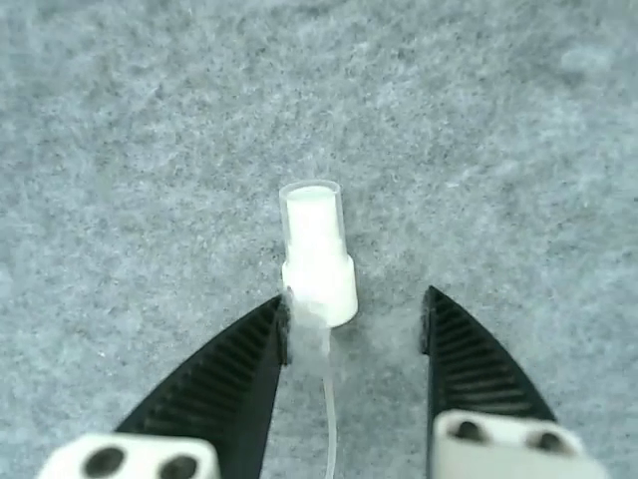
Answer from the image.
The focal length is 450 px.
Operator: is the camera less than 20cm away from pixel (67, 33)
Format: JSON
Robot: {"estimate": true}
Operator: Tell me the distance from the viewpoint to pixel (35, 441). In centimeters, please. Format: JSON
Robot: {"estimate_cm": 18.9}
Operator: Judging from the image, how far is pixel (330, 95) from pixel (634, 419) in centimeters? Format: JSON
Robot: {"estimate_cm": 17.2}
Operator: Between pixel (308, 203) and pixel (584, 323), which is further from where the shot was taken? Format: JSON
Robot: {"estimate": "pixel (584, 323)"}
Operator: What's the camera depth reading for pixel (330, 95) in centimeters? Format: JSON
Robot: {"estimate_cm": 12.5}
